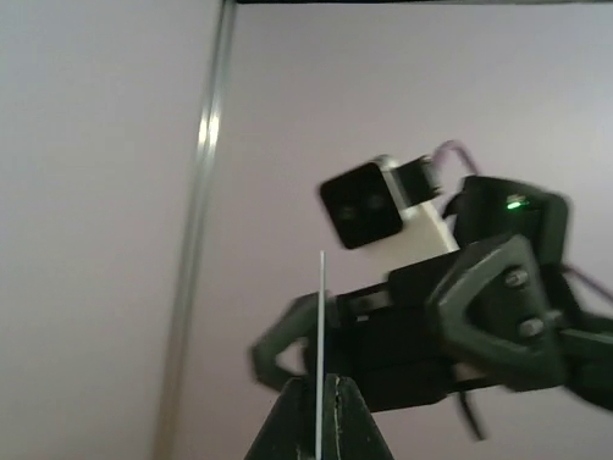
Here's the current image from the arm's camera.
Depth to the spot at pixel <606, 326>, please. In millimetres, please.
288
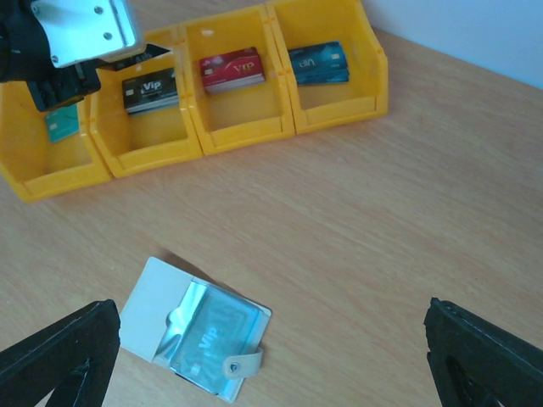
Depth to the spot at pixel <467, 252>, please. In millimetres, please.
379
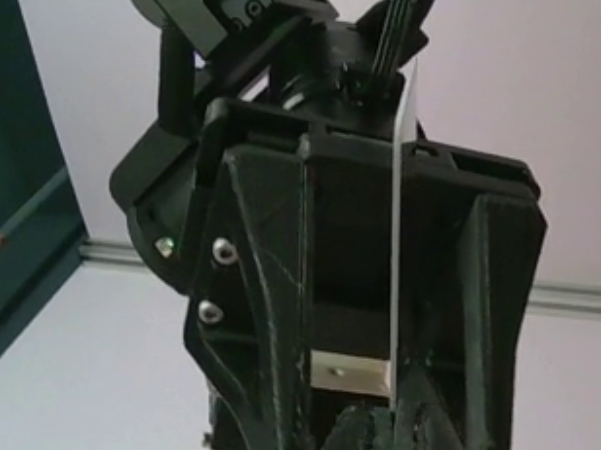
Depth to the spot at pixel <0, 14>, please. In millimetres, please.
2824
